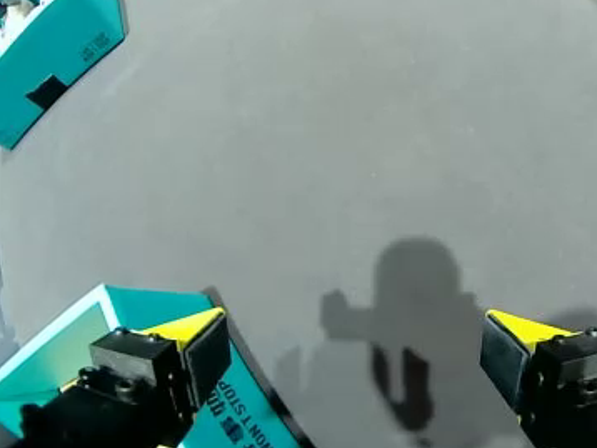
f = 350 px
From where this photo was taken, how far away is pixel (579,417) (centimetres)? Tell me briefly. 5 centimetres from the camera.
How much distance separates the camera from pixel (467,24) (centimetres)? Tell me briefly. The depth is 32 centimetres.
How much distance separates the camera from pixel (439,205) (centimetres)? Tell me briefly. Roughly 29 centimetres from the viewpoint.
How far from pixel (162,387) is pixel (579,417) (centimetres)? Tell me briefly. Looks like 9 centimetres.
